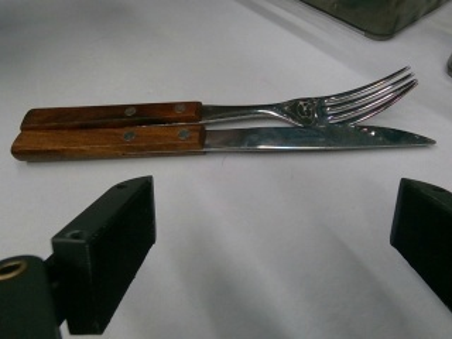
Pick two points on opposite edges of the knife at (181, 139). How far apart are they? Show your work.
True size ≈ 19.1 cm
Edges: (11, 146), (406, 131)
Size in the image = sqrt((406 - 11)^2 + (146 - 131)^2) = 395 px
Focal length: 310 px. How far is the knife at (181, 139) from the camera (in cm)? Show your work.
Distance from the camera = focal length * true size / size in the image = 310 * 19.1 / 395 = 15.0 cm
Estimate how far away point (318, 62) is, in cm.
18.2
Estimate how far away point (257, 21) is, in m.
0.21
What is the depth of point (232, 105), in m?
0.17
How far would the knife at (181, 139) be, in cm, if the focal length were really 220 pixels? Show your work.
Distance from the camera = focal length * true size / size in the image = 220 * 19.1 / 395 = 10.6 cm
